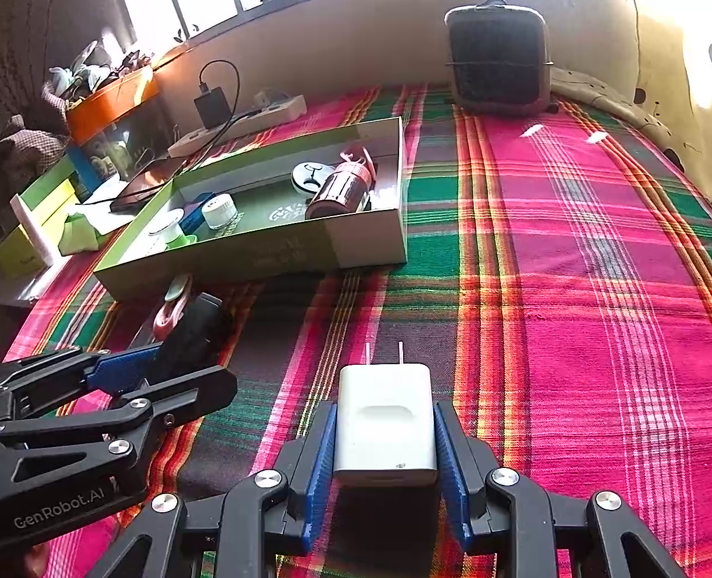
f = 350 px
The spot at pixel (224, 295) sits 0.21 metres from the camera.
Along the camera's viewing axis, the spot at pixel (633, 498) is 0.08 metres out.
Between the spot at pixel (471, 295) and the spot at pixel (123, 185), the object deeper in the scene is the spot at pixel (123, 185).
